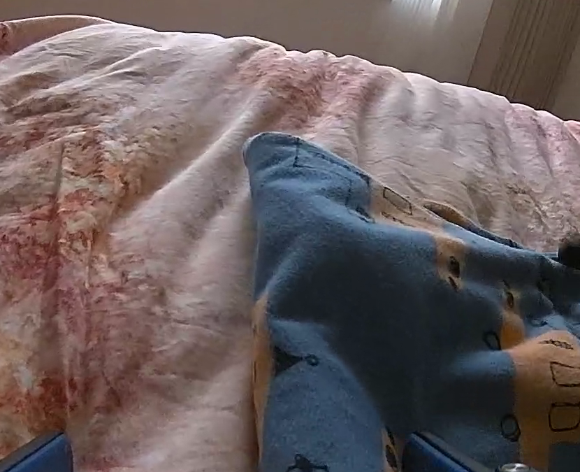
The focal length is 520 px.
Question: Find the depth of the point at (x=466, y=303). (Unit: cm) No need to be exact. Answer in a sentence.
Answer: The camera is separated from the point at (x=466, y=303) by 18 cm.

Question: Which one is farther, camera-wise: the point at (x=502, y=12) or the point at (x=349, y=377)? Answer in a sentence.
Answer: Of the point at (x=502, y=12) and the point at (x=349, y=377), the camera is farther from the point at (x=502, y=12).

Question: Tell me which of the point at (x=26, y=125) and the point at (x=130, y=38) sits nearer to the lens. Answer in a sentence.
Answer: Between the point at (x=26, y=125) and the point at (x=130, y=38), the lens is nearest to the point at (x=26, y=125).

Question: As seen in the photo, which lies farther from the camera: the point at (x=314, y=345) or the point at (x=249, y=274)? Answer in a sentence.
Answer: Measured from the camera, the farther of the point at (x=314, y=345) and the point at (x=249, y=274) is the point at (x=249, y=274).

